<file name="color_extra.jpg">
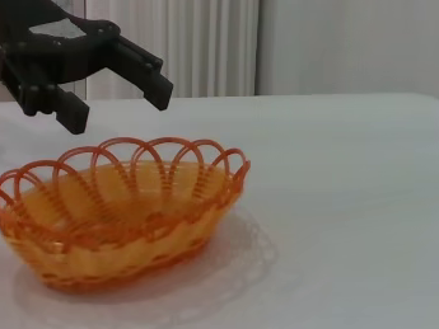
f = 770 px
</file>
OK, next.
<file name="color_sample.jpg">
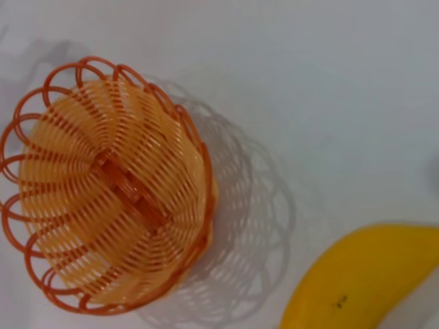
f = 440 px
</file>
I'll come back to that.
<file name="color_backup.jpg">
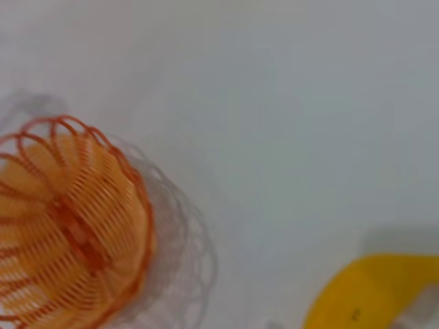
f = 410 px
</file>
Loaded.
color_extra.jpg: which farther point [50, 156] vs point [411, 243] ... point [50, 156]
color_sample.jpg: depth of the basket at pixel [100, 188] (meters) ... 0.290
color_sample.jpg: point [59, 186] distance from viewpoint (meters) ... 0.298
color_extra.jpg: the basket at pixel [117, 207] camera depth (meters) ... 0.511
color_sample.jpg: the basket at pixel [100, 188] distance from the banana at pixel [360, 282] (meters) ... 0.176
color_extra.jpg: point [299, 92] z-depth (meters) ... 1.626
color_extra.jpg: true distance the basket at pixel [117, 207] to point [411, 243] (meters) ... 0.194
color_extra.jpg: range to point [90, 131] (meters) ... 0.710
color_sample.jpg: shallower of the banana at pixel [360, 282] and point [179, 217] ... banana at pixel [360, 282]
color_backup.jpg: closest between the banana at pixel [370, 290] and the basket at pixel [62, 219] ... banana
